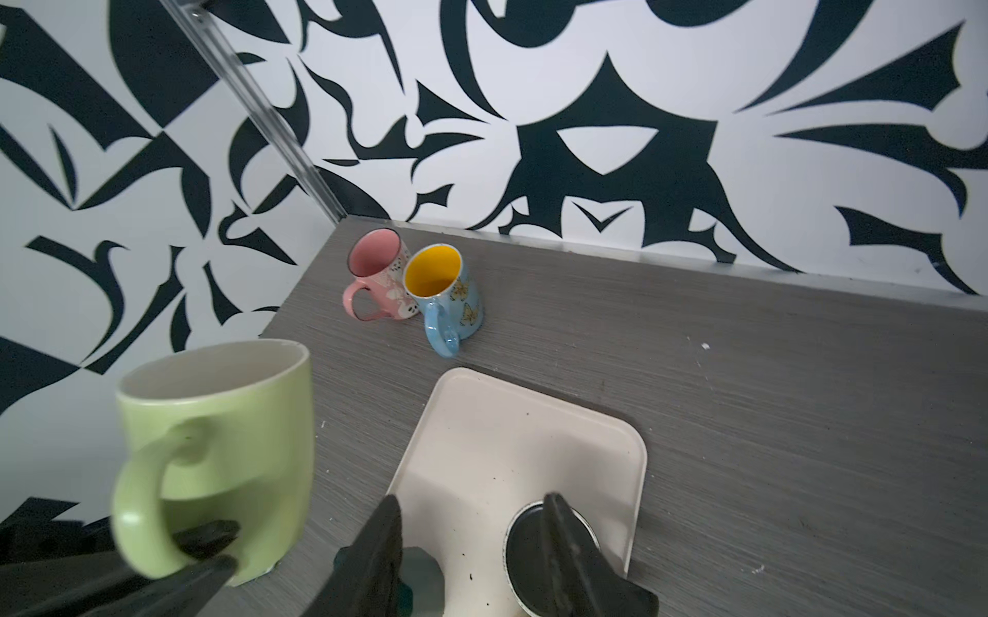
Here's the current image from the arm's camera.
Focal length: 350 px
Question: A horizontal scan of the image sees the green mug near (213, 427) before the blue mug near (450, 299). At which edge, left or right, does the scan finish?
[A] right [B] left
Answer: [A] right

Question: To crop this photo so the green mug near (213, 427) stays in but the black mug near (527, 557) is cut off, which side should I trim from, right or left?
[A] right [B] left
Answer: [A] right

